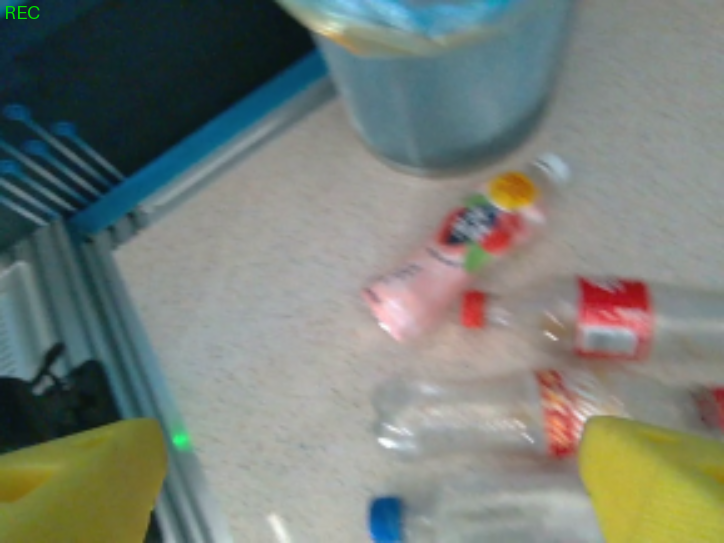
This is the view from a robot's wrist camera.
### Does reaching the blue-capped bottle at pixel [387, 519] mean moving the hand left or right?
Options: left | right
right

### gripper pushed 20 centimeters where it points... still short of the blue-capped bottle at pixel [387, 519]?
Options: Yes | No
No

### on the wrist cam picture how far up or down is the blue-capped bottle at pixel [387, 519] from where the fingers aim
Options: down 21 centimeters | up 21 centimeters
down 21 centimeters

